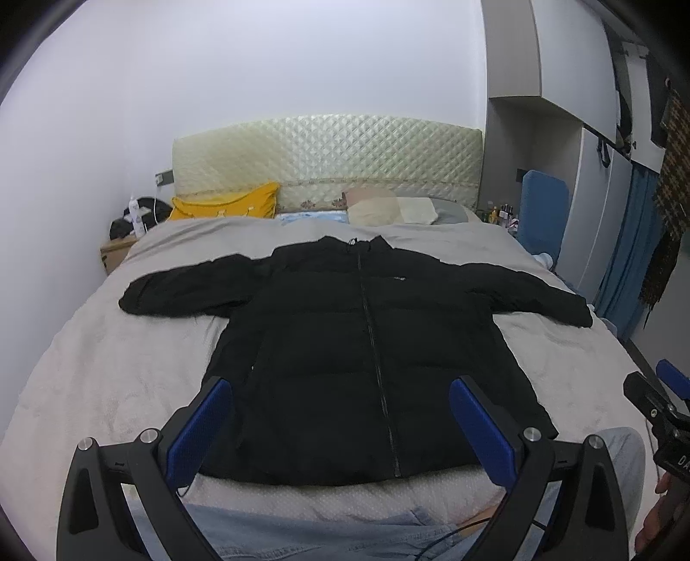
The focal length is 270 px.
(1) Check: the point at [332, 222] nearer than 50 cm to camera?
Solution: no
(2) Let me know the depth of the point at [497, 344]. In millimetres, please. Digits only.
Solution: 441
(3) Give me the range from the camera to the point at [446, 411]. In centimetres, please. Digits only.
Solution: 32.0
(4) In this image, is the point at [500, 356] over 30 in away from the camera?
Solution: no
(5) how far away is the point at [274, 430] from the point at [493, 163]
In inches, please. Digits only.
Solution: 63.8
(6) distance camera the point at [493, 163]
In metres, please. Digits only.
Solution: 1.206
